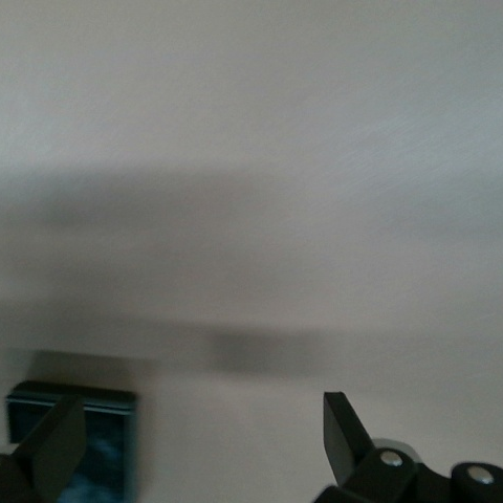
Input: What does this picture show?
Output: It shows a plain, pale surface with soft shadows, seen past the black fingers of a gripper, with a dark, glossy rectangular object at the lower left.
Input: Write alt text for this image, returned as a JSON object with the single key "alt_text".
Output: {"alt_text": "Black gripper fingers above a pale, smooth surface with soft shadows, with a dark rectangular object partly behind the left finger."}
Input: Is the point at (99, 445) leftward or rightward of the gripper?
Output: The side of the gripper that the point at (99, 445) is on is the left.
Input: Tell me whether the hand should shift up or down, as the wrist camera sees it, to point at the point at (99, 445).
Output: To line up on the point at (99, 445), the camera view shows the gripper should go down.
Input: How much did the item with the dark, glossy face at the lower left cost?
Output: The photo doesn't show what it cost, so I can't tell.
